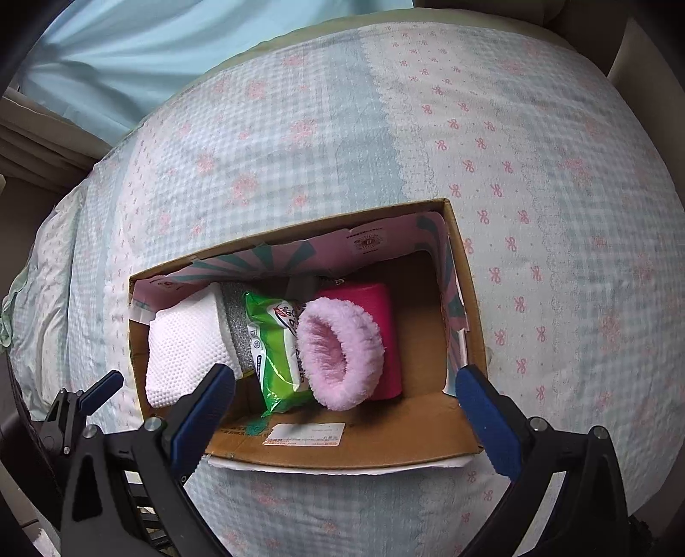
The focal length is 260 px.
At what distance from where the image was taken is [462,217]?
0.768 feet

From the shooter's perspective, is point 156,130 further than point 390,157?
Yes

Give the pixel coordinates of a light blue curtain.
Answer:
(150,52)

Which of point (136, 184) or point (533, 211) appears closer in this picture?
point (533, 211)

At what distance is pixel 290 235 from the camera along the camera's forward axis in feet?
0.57

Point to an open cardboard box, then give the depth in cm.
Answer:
(467,309), 14.0 cm

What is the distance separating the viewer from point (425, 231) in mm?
188

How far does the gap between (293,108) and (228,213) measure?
17.4 cm

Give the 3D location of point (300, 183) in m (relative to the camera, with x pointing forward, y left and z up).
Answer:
(0.283, 0.046, 0.124)

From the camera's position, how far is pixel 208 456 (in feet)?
0.51

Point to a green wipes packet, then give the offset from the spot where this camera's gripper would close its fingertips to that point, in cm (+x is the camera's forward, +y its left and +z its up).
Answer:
(274, 343), offset (7.1, 5.3, -0.4)

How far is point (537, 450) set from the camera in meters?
0.05

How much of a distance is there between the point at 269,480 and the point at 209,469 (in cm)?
10.9

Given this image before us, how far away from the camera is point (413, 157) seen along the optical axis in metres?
0.25

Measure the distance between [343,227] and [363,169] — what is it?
13.1 cm

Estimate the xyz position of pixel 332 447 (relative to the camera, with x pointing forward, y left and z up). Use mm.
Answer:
(158, 6, -106)

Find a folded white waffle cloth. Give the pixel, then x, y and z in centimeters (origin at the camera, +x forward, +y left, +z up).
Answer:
[184, 347], at (20.3, 14.0, -5.0)

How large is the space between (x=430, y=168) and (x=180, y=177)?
376 mm

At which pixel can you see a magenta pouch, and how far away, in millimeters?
(381, 309), 205 millimeters

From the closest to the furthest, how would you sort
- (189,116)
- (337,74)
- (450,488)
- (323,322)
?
(323,322) < (450,488) < (337,74) < (189,116)

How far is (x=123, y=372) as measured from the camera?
0.36 meters

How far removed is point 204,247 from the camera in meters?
0.31
